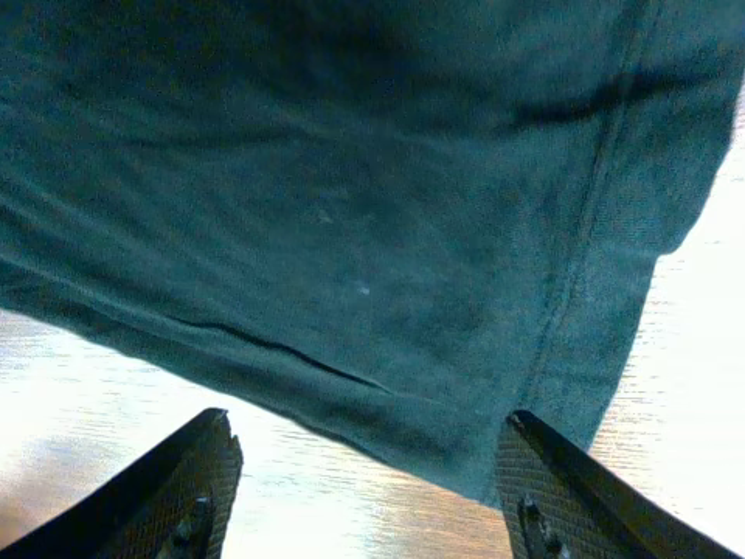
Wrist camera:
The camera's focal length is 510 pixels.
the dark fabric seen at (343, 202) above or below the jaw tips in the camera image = above
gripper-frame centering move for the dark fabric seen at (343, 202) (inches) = 0.3 left and 1.2 up
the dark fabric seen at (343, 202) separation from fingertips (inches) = 3.1
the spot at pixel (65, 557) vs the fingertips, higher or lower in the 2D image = lower
